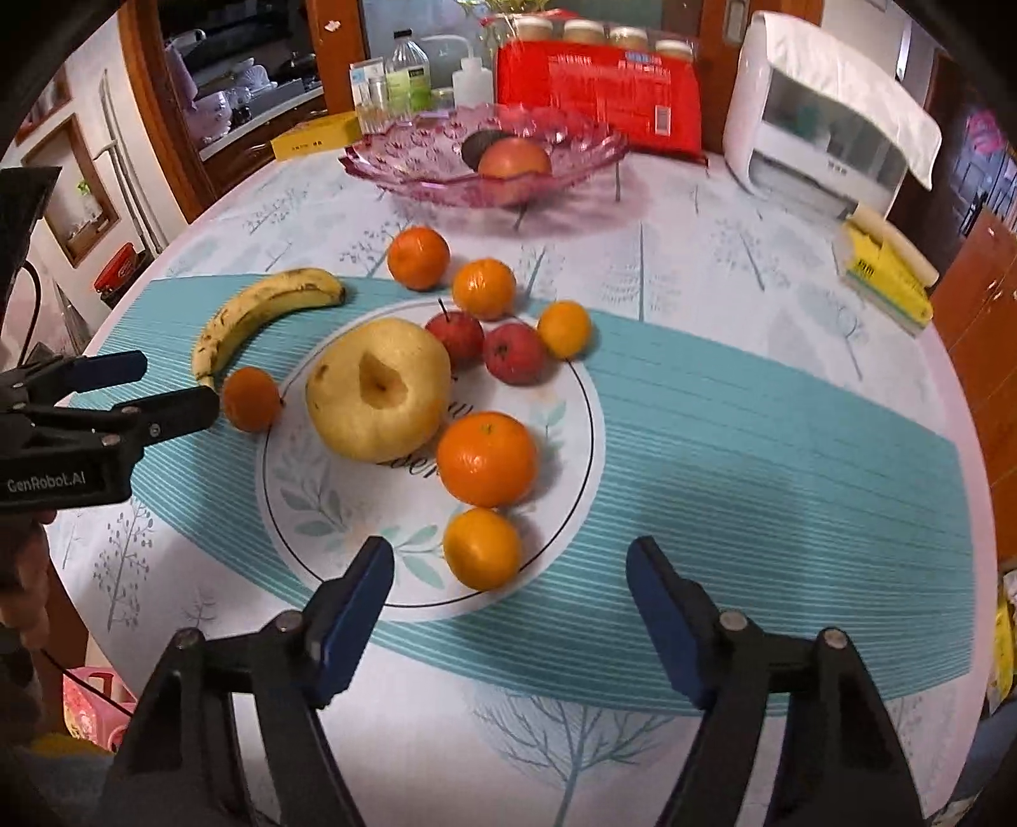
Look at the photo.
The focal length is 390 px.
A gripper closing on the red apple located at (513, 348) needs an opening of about 3.3 centimetres.
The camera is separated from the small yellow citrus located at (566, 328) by 20.8 centimetres.
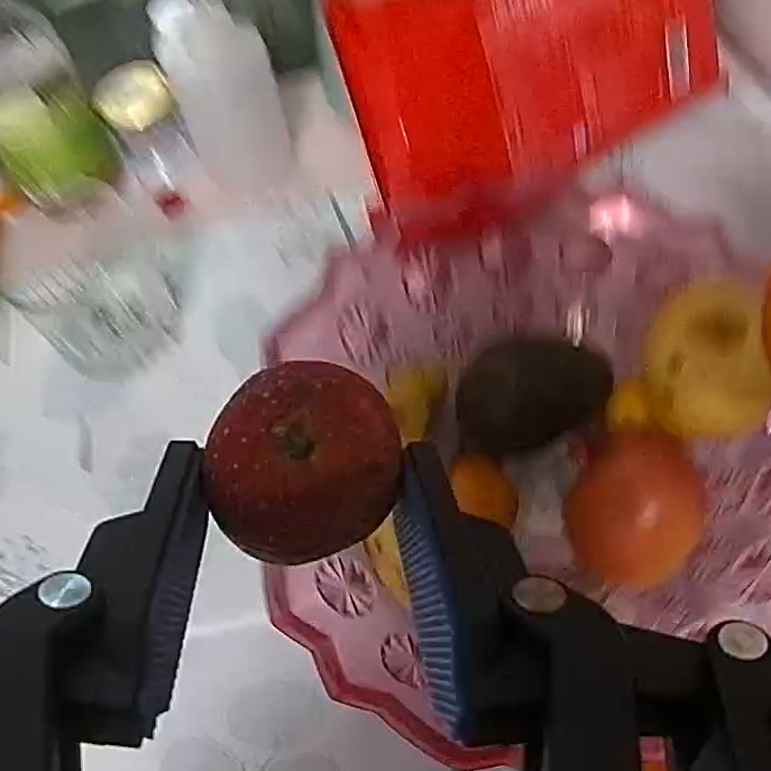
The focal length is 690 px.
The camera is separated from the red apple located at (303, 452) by 10.2 centimetres.
